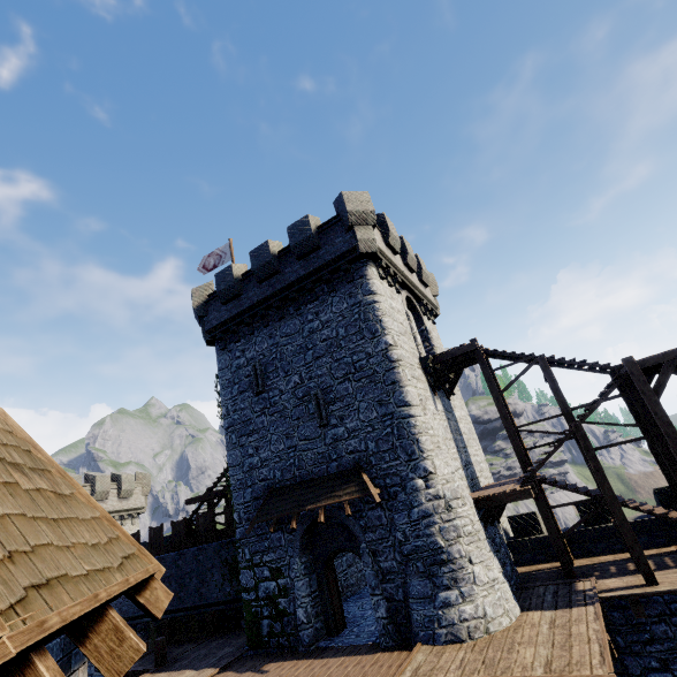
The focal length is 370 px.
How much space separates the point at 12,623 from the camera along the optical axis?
1.98 metres

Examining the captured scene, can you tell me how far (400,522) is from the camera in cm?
1293

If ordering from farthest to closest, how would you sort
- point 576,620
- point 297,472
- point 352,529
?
point 297,472, point 352,529, point 576,620

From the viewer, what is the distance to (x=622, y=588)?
466 inches

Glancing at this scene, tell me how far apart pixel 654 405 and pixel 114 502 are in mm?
35921

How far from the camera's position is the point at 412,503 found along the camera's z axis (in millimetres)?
12869

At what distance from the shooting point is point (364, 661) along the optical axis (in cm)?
1161

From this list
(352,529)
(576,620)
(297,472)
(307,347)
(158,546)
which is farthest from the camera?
(158,546)

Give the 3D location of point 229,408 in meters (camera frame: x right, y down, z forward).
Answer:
(-5.46, 3.47, 18.57)

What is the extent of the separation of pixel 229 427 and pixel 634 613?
16.4 metres

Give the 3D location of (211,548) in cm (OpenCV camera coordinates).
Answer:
(-666, 1098, 1947)

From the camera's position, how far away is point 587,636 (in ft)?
31.1

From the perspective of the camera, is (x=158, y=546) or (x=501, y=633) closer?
(x=501, y=633)

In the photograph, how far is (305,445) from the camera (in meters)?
15.8

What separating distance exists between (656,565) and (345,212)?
1761 cm

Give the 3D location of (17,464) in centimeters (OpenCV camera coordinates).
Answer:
(-306, 120, 354)

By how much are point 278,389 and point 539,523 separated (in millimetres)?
13517

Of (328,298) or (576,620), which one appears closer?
(576,620)

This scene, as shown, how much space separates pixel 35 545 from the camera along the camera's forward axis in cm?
268

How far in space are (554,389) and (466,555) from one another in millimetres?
7711

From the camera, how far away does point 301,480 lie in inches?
611

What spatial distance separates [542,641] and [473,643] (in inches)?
74.8

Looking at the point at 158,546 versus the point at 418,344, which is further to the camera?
the point at 158,546
